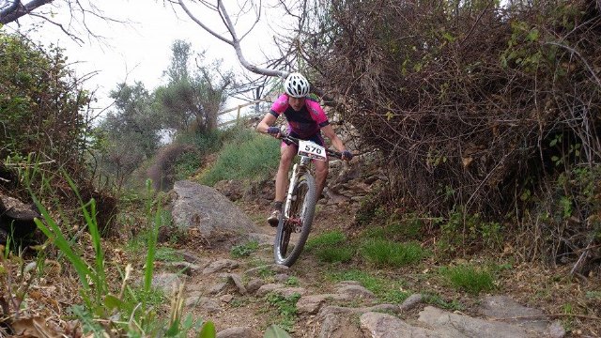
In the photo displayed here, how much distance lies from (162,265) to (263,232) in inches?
138

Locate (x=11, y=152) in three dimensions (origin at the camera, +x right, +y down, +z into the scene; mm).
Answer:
(-2419, -138, 4480)

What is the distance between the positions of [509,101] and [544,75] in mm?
422

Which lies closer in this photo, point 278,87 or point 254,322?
point 254,322

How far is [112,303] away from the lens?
1.39m

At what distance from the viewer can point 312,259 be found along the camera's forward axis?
5.71 m

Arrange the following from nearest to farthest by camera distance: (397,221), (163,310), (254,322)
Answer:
(163,310), (254,322), (397,221)

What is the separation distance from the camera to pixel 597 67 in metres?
3.92

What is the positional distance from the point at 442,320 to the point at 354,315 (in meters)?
0.58

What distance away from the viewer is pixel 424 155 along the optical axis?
18.8ft

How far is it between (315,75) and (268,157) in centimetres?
647

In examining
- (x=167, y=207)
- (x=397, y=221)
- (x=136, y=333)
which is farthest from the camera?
(x=167, y=207)

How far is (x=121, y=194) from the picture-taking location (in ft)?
18.6

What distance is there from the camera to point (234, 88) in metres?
9.16

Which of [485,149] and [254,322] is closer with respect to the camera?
[254,322]

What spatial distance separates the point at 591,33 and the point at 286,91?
110 inches

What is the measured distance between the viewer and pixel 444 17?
5391 millimetres

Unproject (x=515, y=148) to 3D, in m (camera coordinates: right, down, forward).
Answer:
(1.84, -0.17, 4.58)

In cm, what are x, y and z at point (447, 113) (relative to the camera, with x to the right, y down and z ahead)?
(140, -53, 511)

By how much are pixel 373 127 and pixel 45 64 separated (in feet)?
12.5

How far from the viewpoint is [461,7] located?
5.30 metres

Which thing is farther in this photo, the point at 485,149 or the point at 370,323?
the point at 485,149

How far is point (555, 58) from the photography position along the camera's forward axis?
3.97m
